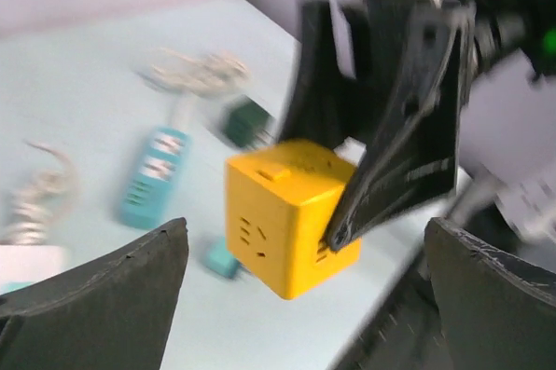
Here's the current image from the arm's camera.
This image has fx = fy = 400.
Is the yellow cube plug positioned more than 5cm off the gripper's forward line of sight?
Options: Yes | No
No
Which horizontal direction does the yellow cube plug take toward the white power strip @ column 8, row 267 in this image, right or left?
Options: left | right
left
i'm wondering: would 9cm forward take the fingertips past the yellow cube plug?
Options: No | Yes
Yes
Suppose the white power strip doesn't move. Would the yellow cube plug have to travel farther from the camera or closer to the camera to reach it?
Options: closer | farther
farther
